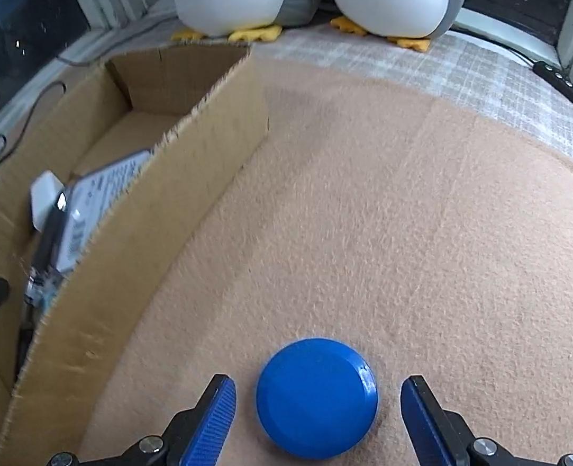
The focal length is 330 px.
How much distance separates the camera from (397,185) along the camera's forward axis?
0.178 m

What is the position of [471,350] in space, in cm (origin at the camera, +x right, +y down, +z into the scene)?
(8.4, 5.1, 12.4)

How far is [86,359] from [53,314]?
3.6 cm

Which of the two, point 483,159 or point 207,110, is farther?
point 483,159

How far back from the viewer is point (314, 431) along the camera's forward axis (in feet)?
0.357

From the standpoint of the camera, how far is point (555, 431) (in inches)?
3.68

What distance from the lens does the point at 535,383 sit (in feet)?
0.357

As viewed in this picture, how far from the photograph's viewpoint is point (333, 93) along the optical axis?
23.2 cm

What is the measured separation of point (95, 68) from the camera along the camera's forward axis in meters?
0.219

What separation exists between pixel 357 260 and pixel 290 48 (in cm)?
23.9

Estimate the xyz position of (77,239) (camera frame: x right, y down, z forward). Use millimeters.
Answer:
(-119, -2, 159)

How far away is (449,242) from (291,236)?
0.272 ft

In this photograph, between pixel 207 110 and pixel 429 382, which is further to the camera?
pixel 207 110

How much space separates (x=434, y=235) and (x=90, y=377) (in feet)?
0.617

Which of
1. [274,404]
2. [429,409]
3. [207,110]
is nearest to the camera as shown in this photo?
[429,409]

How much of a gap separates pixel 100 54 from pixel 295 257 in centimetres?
53.2

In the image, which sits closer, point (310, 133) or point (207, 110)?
point (207, 110)

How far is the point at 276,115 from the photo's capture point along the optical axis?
22.6 centimetres

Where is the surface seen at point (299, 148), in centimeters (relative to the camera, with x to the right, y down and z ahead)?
(0.8, -5.4, 20.4)

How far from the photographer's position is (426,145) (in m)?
0.192

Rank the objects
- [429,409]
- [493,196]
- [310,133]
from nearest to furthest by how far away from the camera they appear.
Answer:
[429,409], [493,196], [310,133]

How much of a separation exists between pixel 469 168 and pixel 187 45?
0.646ft

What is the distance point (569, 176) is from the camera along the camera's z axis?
16.6cm
